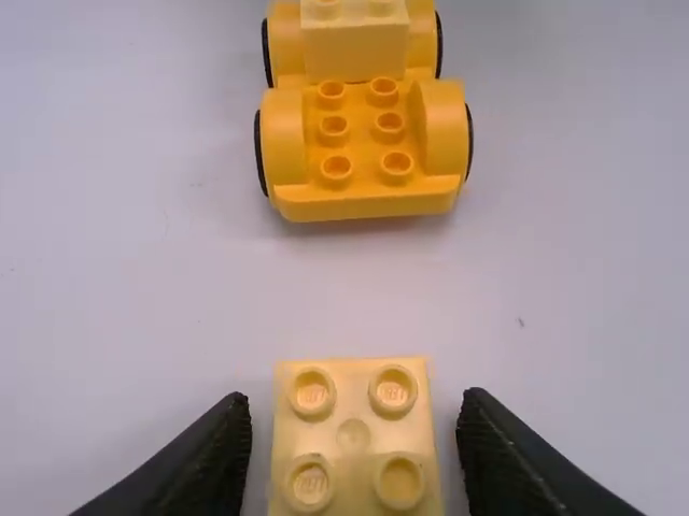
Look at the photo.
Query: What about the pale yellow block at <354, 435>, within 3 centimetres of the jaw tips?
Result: yep
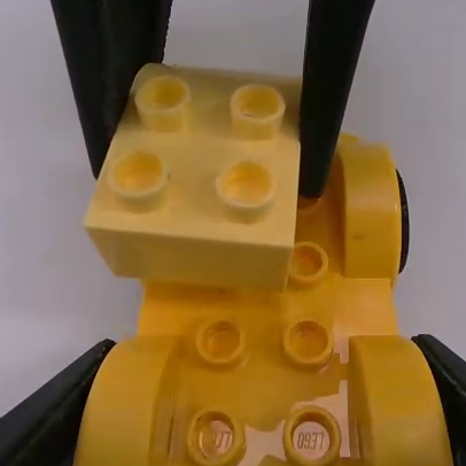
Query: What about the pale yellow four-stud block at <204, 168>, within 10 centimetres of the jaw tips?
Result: yep
